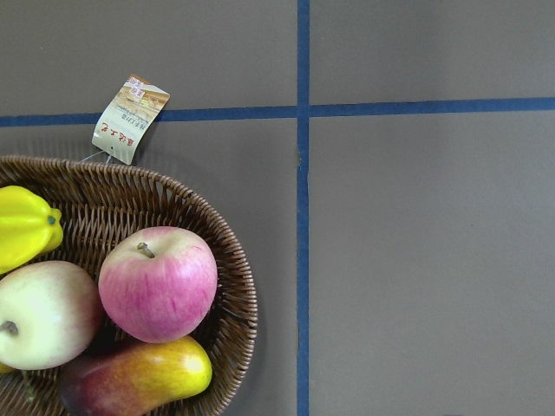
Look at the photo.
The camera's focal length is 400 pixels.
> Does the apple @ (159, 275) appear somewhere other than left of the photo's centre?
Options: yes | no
no
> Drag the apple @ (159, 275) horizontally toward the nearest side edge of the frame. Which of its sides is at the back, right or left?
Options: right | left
right
